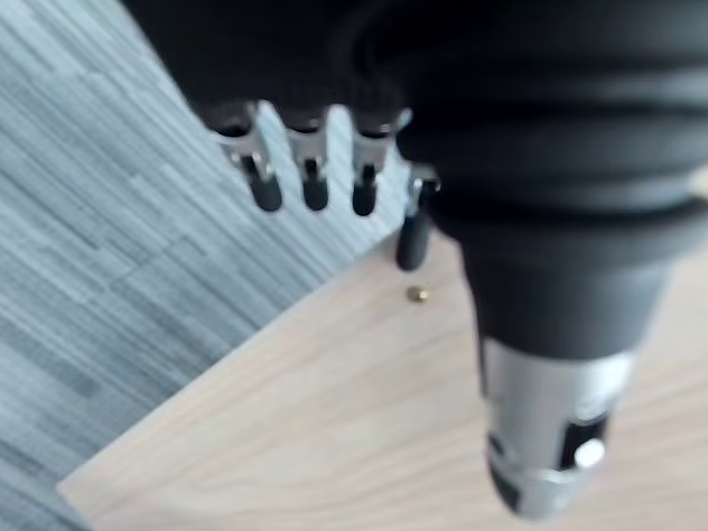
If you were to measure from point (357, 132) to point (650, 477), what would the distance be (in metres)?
0.161

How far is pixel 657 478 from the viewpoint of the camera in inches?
4.52

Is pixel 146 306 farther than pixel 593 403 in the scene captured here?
Yes

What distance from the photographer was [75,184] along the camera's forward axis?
72.0 cm

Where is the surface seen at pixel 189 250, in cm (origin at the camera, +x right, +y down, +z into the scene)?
(-39.7, -3.8, 83.5)

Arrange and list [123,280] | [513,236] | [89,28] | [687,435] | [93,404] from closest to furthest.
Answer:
[513,236] → [687,435] → [93,404] → [123,280] → [89,28]

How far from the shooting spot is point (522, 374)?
0.170ft

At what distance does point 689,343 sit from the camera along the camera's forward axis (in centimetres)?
9.8

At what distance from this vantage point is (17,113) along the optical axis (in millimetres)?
706

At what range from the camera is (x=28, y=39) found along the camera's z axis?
81.2 cm

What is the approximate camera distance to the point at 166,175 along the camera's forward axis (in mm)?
905

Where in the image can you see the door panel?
[365, 424]

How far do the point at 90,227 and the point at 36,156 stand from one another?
0.175 meters

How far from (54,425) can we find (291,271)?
25.63 inches

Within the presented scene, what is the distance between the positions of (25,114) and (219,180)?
0.428m

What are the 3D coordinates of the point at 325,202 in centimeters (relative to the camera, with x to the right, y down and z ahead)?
(-1.8, -4.2, 22.3)

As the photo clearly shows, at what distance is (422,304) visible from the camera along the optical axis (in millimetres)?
115

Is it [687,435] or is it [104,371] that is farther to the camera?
[104,371]
